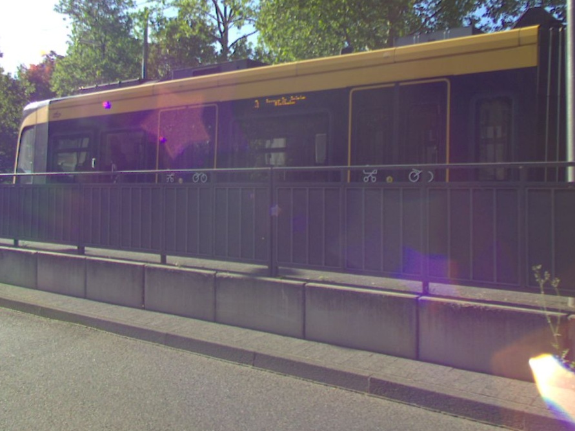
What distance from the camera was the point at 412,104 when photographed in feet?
29.5

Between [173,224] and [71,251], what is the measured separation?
5.65ft

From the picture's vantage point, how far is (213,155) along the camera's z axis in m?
11.1

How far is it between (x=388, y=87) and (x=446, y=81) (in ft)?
2.63

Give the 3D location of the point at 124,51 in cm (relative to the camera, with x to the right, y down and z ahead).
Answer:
(-1040, -1020, 3979)

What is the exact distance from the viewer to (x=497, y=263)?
182 inches

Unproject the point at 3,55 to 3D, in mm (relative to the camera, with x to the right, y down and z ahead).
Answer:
(-30967, -16874, 66361)

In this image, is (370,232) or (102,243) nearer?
(370,232)

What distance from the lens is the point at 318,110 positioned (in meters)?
9.74

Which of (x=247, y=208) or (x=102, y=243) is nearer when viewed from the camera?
(x=247, y=208)

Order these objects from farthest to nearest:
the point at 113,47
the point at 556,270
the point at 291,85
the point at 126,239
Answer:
1. the point at 113,47
2. the point at 291,85
3. the point at 126,239
4. the point at 556,270

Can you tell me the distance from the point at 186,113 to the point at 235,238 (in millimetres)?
5832

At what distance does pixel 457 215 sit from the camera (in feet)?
15.7

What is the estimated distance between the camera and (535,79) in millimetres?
8178

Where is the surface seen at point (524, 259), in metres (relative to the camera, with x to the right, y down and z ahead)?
(1.57, 0.28, 4.57)

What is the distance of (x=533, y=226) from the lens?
453cm

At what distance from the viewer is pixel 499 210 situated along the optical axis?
4654mm

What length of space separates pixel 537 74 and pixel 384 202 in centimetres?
411

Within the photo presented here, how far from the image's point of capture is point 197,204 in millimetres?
6337

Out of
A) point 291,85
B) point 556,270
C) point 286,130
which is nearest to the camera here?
point 556,270

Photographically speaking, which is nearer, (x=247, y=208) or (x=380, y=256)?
(x=380, y=256)

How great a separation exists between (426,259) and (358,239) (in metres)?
0.57

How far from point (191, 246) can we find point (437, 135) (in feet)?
13.3
